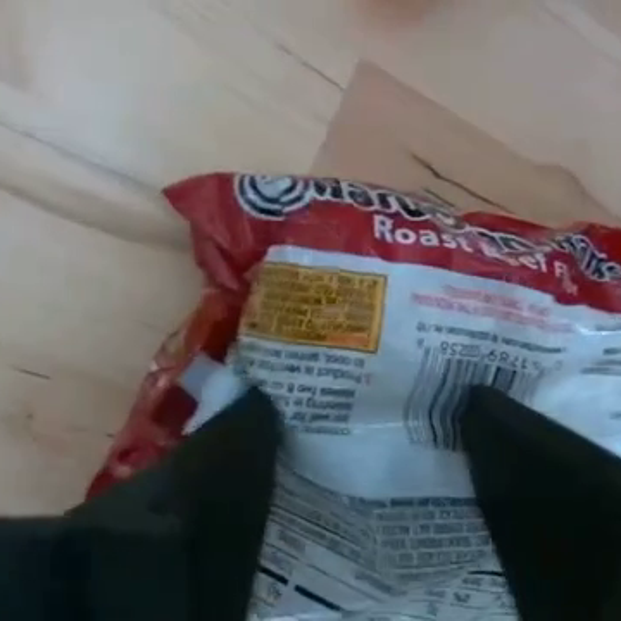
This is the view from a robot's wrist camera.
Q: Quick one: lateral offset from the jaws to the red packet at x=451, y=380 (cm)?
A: 1.2 to the right
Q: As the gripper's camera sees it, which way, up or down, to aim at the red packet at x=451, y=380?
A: up
